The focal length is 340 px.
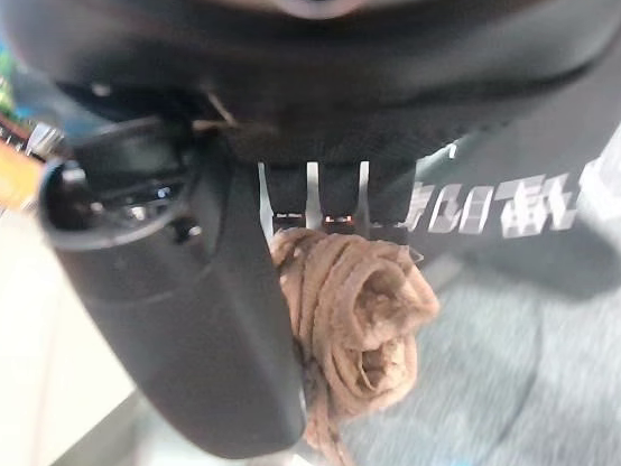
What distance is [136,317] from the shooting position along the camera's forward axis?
6.8 cm

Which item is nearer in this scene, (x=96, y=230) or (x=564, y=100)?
(x=96, y=230)

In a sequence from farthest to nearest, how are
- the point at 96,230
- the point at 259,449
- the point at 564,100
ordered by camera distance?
the point at 564,100 > the point at 259,449 > the point at 96,230

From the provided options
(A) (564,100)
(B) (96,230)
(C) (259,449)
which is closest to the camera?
(B) (96,230)

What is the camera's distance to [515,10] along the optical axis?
44mm

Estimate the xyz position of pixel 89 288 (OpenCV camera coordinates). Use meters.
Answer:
(-0.043, 0.011, 0.064)

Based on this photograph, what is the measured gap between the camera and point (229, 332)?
0.07m

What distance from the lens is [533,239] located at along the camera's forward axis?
0.538ft

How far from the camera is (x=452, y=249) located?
181mm

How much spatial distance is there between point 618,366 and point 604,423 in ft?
0.07

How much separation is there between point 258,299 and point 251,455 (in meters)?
0.05

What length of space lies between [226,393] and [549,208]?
0.525 feet

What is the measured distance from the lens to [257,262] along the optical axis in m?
0.08

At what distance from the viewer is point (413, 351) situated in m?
0.11

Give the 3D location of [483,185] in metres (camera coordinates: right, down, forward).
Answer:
(0.084, -0.023, 0.168)

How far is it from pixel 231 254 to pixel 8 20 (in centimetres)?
4.9

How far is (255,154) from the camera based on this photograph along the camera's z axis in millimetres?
76

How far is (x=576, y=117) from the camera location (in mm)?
137

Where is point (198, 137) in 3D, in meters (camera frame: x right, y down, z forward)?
(-0.023, -0.020, 0.070)

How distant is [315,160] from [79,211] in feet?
0.17

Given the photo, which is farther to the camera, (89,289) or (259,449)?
(259,449)

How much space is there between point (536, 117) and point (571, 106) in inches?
0.45

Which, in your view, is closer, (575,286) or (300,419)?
(300,419)
